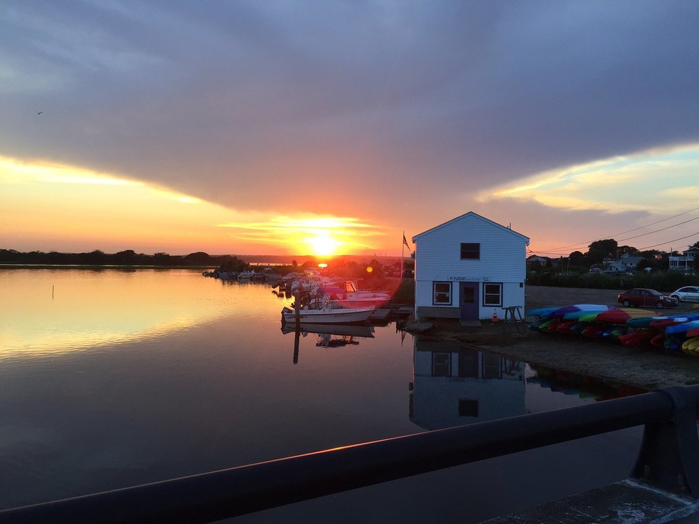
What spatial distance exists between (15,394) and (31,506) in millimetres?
25492

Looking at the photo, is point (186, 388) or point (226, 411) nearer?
point (226, 411)

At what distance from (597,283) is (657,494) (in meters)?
69.1

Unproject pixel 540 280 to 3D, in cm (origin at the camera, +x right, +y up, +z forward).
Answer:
(3057, -300, 7419)

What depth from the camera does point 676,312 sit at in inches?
1393

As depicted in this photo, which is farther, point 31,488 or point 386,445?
point 31,488

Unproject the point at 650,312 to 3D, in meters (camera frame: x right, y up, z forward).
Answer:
(17.40, -2.90, 26.89)

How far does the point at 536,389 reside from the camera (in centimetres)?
1970

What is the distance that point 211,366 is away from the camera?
87.2 feet

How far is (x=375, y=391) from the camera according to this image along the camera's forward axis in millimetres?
20359

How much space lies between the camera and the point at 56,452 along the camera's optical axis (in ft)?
47.6

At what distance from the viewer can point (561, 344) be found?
27000 mm

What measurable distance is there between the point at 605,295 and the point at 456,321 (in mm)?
26538

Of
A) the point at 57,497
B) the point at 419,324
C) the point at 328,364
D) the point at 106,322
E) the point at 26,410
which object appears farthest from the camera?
the point at 106,322

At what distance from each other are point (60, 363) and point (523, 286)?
31572 millimetres

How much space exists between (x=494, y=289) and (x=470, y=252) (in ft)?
11.0

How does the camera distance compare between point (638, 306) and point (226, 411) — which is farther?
point (638, 306)

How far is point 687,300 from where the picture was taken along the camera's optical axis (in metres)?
43.0

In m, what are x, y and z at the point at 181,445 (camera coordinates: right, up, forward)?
(-5.29, -5.77, 14.62)

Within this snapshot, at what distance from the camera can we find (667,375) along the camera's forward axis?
1922 centimetres

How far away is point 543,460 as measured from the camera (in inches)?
494

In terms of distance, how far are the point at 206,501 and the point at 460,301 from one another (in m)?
35.6

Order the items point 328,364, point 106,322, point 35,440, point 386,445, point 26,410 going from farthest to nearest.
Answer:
point 106,322 → point 328,364 → point 26,410 → point 35,440 → point 386,445
